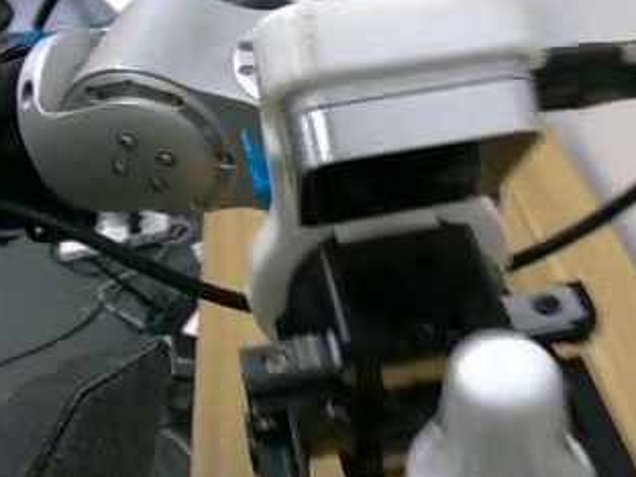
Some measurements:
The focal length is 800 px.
(1) Between the point at 355,243 and the point at 139,400, which is at greater depth? Answer in a sentence.
Solution: The point at 355,243 sits farther back.
(2) Work out whether the point at 11,219 or the point at 376,261 is the more distant one. Answer in a sentence.
Solution: The farther one is the point at 11,219.
(3) quick q: the point at 429,141 under 100 millimetres from the cam? Reply YES or NO.
Solution: NO.
